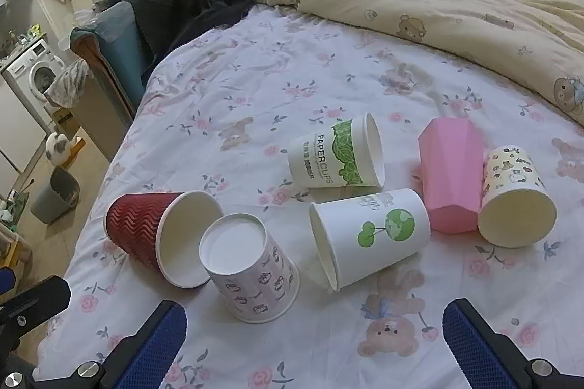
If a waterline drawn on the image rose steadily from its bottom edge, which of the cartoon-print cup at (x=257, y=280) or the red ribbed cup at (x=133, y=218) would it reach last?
The red ribbed cup.
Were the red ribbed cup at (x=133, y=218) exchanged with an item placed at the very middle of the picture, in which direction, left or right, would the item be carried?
Left.
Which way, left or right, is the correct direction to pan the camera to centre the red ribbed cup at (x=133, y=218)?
Left.
